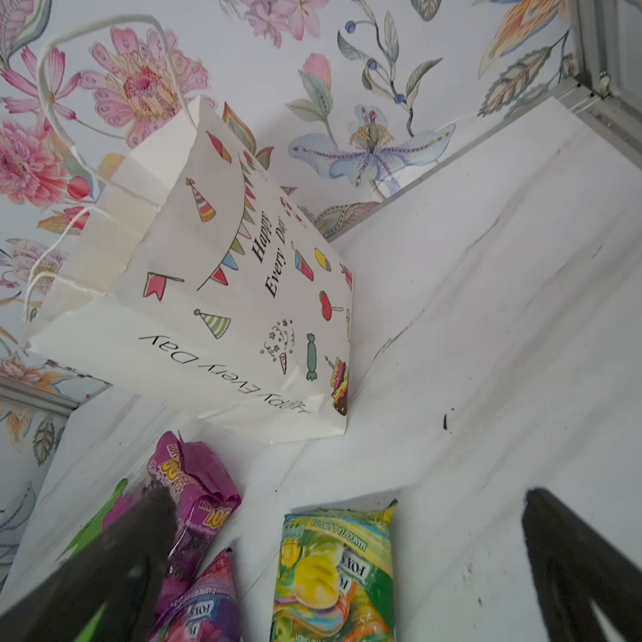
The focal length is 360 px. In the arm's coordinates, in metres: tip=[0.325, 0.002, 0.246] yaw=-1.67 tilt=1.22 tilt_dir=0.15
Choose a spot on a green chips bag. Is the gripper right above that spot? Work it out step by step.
Green chips bag: at (334, 578)
Going straight down, the gripper lands at: (534, 580)
Offset right in the image ≈ -0.142 m
Offset up in the image ≈ 0.002 m
Image right, in the arm's axes = (cos(yaw), sin(yaw)) = (cos(-1.67), sin(-1.67)) = (-0.099, -0.995)
Image up, in the arm's axes = (-sin(yaw), cos(yaw)) = (0.995, -0.099)
Move = offset right × image right + offset up × image up = -0.142 × (-0.099, -0.995) + 0.002 × (0.995, -0.099) = (0.016, 0.141) m
New position = tip + move = (0.325, 0.002) + (0.016, 0.141) = (0.341, 0.143) m
Distance to move = √(0.016² + 0.141²) = 0.142 m
Lined up (within 0.02 m)? 0.142 ≥ 0.02, so no
